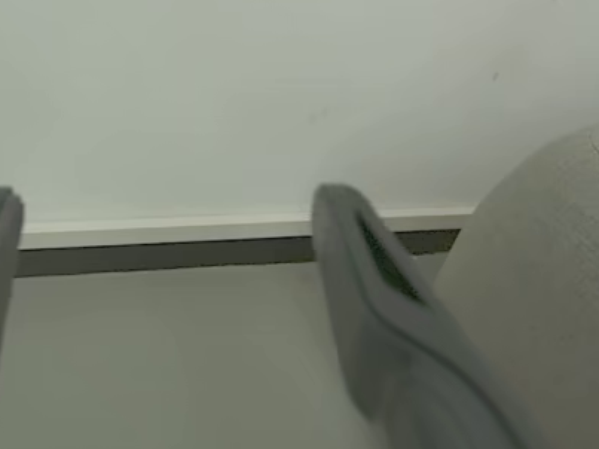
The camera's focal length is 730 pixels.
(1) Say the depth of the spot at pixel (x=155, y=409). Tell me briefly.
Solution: Looks like 0.664 m.
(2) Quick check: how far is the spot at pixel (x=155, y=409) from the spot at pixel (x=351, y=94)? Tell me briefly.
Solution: My estimate is 0.367 m.
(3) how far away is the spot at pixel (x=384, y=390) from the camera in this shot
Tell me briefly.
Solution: Somewhere near 0.087 m.
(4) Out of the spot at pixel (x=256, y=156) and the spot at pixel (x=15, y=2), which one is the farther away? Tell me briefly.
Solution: The spot at pixel (x=256, y=156), by depth.
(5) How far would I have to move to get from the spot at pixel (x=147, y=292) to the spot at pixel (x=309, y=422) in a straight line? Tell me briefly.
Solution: Best guess: 0.212 m.
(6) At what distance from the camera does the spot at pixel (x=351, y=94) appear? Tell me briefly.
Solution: It's roughly 0.762 m from the lens.
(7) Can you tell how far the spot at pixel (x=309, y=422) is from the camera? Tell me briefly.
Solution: That's 0.713 m.
